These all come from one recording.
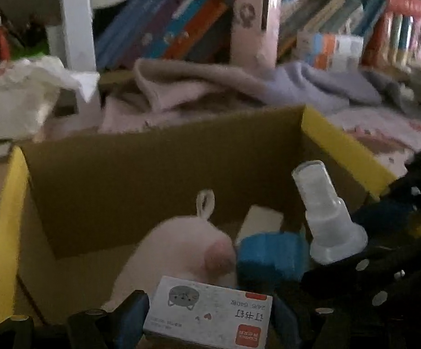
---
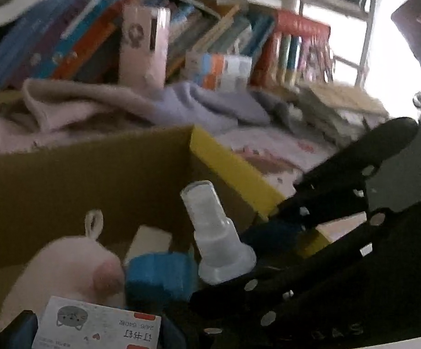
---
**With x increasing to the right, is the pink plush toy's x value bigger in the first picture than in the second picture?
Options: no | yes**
yes

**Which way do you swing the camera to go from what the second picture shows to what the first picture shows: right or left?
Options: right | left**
left

